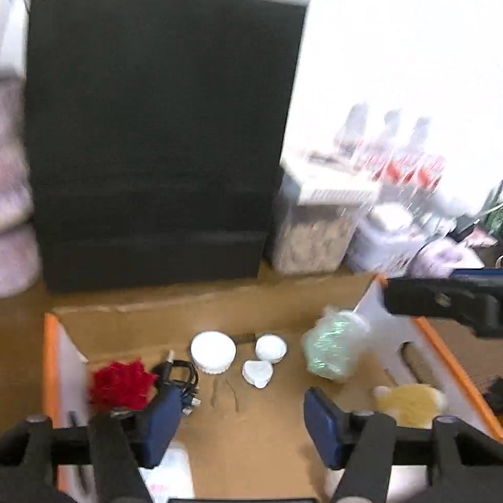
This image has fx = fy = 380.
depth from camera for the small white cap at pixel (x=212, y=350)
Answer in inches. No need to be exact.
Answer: approx. 14in
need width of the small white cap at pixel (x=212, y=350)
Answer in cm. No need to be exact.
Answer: approx. 4cm
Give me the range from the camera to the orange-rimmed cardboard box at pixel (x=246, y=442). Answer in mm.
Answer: approx. 308mm
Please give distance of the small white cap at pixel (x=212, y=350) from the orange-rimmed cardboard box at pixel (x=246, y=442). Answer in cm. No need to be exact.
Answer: approx. 9cm
